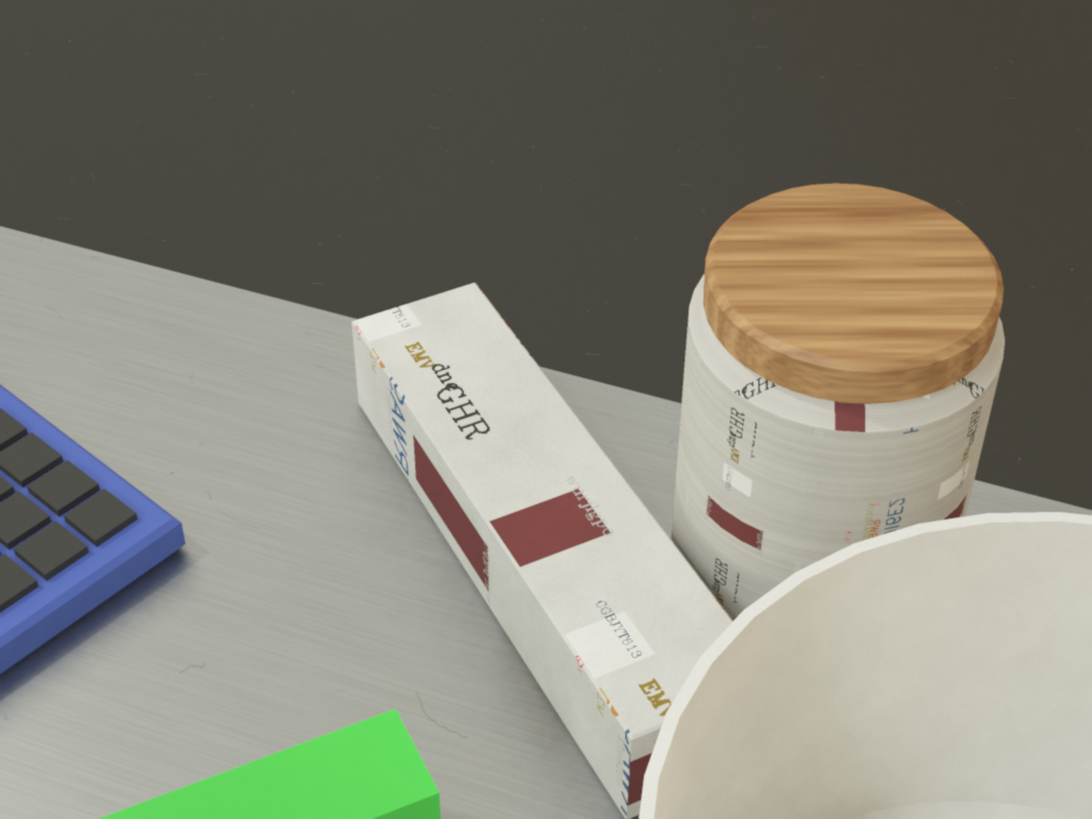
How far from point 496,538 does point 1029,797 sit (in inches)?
6.59

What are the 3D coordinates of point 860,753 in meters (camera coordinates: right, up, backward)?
(0.084, -0.092, -0.489)

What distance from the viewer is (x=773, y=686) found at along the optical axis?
17.47 inches

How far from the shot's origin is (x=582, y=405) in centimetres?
63.7

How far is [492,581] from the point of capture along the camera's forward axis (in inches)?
21.91

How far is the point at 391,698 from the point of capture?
0.543 m

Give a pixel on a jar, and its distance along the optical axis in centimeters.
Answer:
[831, 381], 47.2 centimeters

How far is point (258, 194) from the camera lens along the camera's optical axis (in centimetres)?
220.1

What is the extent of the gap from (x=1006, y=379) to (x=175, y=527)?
152.0 centimetres

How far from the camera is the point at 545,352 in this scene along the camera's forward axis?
199.5 centimetres

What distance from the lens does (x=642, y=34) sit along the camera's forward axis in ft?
8.096

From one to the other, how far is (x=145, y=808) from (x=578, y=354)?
5.056 ft

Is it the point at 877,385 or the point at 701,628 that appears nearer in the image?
the point at 877,385

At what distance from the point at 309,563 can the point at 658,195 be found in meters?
1.664

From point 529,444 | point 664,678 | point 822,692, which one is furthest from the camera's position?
point 529,444

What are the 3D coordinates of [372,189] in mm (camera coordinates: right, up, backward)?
(-209, 265, -2209)

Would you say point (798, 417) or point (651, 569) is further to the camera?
point (651, 569)

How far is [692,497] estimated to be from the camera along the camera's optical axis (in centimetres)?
53.3
